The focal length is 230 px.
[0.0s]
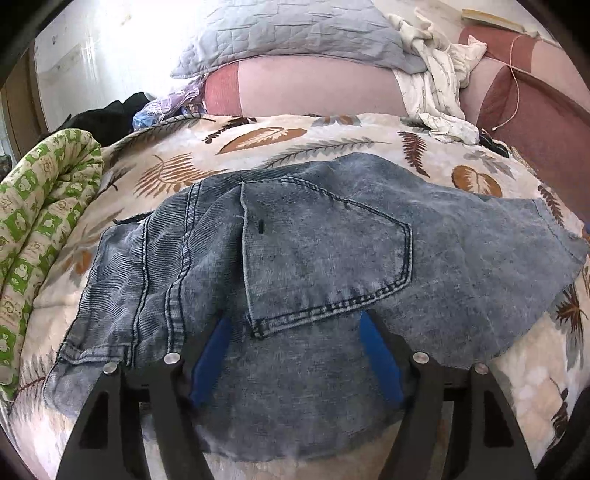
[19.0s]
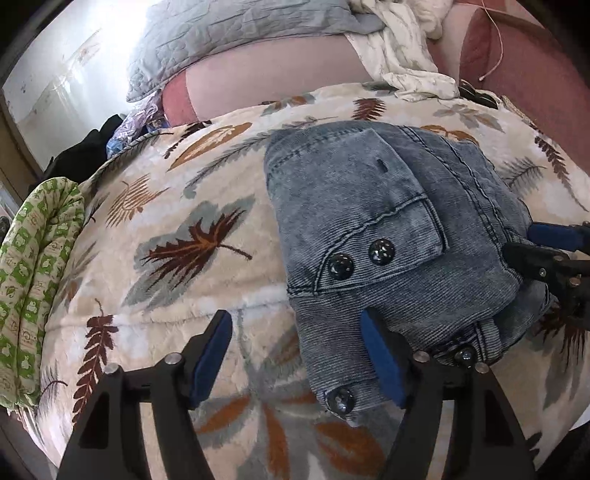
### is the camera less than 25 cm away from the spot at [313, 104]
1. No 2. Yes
1

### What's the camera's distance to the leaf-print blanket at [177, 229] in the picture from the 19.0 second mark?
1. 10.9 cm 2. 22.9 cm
2

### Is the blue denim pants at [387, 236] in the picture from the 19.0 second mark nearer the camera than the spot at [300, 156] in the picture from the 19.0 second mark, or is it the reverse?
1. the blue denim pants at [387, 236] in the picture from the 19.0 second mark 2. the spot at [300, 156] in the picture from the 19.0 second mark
1

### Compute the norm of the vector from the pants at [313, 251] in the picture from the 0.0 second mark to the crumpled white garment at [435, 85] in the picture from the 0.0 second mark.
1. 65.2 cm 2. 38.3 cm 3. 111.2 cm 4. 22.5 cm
1

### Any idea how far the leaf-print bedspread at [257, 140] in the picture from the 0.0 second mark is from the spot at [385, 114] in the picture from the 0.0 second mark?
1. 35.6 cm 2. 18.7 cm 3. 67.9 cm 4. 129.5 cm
1

